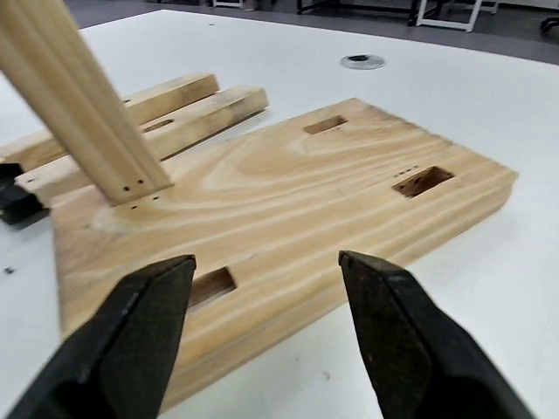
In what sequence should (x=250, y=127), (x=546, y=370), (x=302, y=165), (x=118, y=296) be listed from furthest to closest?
1. (x=250, y=127)
2. (x=302, y=165)
3. (x=546, y=370)
4. (x=118, y=296)

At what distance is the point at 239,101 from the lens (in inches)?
10.42

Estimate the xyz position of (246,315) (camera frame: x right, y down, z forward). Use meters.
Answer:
(-0.012, 0.036, 0.111)

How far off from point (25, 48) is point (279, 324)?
0.162 meters

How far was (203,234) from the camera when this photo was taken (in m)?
0.139

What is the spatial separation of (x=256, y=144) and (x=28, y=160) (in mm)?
196

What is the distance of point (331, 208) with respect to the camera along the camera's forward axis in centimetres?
14.7

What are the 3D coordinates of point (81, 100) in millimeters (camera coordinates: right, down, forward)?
(-96, -64, 130)

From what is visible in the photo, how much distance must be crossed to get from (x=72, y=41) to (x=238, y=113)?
0.163 meters

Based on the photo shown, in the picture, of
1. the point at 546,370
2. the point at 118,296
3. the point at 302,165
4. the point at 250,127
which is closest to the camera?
the point at 118,296

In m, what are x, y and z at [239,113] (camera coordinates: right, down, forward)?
(-0.037, -0.119, 0.269)

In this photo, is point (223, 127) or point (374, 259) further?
point (223, 127)

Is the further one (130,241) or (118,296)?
(130,241)

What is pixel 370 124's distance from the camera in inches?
8.07

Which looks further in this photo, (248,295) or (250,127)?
(250,127)

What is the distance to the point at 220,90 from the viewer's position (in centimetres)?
32.2

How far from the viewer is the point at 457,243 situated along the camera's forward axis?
0.155m

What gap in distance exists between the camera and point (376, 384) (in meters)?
0.072

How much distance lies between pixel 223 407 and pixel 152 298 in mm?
74

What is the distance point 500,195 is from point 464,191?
0.027 m

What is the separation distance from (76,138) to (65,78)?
0.091ft

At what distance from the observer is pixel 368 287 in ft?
0.254

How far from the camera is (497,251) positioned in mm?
150
